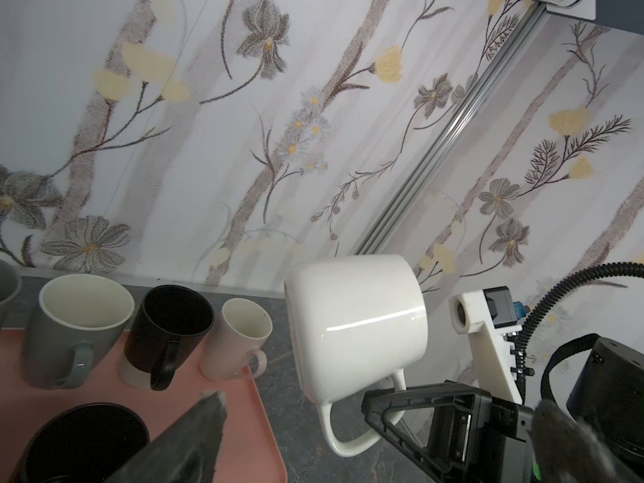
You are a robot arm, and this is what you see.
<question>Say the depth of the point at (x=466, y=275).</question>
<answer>Looks like 71.8cm.</answer>
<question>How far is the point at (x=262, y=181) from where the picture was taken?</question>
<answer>Somewhere near 66.2cm.</answer>
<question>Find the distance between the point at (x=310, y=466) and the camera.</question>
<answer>About 48.6cm.</answer>
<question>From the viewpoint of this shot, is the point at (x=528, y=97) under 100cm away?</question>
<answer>Yes</answer>
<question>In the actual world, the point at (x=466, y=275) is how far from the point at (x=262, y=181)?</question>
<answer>51.7cm</answer>
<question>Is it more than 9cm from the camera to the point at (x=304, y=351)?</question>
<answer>Yes</answer>
